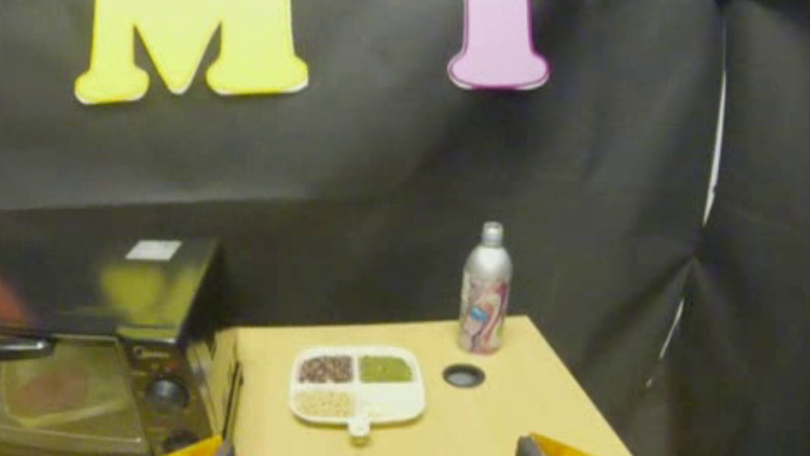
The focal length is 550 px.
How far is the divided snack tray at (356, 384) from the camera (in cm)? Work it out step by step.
True size ≈ 15.7 cm
Edge pixels: (289, 392), (423, 392)
Size in the image = 423 - 289 = 134 px
Distance = focal length · true size / size in the image = 550 · 15.7 / 134 = 64.4 cm
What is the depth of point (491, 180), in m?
0.809
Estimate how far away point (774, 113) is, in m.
0.640
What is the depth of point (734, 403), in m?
0.719
